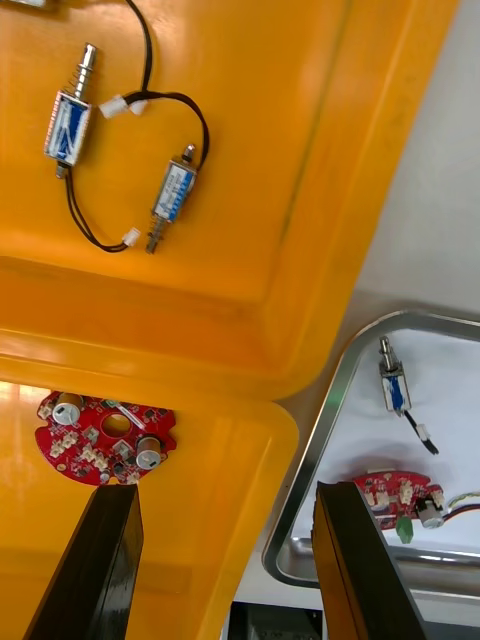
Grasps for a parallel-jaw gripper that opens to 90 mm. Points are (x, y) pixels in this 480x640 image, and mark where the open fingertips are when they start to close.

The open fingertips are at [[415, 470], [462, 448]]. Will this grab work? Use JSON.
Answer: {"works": false, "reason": "misses"}

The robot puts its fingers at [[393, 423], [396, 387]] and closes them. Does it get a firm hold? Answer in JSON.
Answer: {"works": false, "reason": "finger_hits_object"}

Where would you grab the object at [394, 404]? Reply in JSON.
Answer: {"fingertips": [[375, 419], [424, 391]]}

